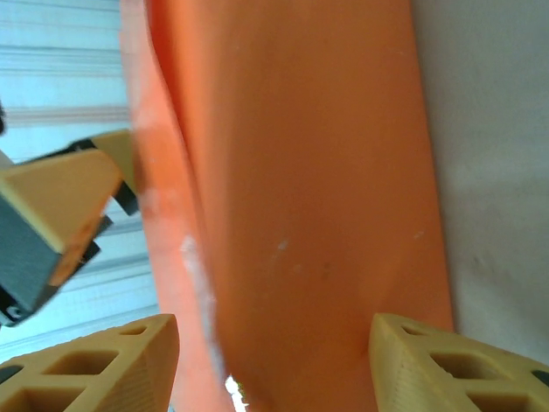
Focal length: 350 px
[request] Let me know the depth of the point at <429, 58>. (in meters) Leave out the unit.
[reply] 0.103
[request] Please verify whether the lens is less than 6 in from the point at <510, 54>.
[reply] Yep
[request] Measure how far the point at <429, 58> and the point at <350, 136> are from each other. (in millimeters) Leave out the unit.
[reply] 36
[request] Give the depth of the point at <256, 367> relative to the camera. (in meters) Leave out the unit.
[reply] 0.090
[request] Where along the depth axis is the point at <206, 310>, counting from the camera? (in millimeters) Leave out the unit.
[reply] 95
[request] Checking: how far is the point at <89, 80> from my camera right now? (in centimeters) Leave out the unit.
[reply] 64.0
